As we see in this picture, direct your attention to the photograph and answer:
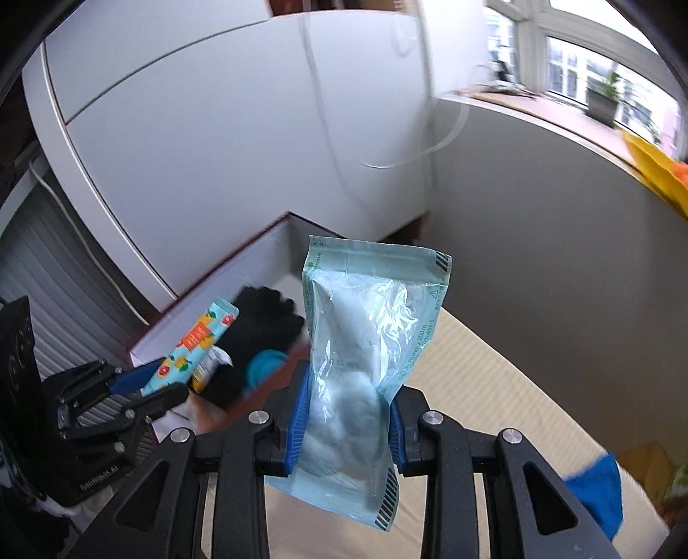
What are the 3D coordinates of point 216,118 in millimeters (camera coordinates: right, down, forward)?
(-175, -247, 269)

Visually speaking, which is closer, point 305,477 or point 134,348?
point 305,477

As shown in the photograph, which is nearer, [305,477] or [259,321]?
[305,477]

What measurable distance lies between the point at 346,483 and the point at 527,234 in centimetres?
55.4

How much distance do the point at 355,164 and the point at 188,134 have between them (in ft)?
0.989

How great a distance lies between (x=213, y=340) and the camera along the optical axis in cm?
18.3

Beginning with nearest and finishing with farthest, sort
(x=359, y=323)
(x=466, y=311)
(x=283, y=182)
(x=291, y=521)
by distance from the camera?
1. (x=359, y=323)
2. (x=291, y=521)
3. (x=283, y=182)
4. (x=466, y=311)

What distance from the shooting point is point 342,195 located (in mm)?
483

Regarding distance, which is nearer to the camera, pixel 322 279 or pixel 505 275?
pixel 322 279

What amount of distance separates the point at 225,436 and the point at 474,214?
2.050 feet

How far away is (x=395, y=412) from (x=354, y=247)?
83 mm

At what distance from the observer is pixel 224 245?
40.2 cm

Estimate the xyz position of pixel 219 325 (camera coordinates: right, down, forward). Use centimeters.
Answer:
(-9.5, 2.0, 18.7)

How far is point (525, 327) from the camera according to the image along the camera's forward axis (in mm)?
571

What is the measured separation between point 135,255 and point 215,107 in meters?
0.241

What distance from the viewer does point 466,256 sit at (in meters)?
0.636

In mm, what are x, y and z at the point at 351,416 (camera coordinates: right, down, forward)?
(2, 46, 98)

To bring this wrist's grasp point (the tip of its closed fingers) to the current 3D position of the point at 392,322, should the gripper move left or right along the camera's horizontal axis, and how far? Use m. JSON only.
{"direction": "right", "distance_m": 0.020}

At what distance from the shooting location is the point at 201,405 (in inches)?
10.15

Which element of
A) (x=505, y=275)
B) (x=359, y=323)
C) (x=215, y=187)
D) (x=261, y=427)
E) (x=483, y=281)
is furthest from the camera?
(x=483, y=281)

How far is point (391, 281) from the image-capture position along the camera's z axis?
0.124 metres

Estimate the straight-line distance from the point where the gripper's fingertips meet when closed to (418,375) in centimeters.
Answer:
18.8

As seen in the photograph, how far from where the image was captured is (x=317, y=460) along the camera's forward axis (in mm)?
92

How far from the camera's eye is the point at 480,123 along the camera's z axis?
14.99 inches

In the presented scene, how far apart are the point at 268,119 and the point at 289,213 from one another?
153 mm

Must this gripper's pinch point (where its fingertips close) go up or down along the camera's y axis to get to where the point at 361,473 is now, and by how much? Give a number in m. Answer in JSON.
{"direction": "down", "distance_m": 0.032}

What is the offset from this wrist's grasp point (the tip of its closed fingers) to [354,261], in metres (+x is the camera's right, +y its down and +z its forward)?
(0.004, -0.056, 0.004)
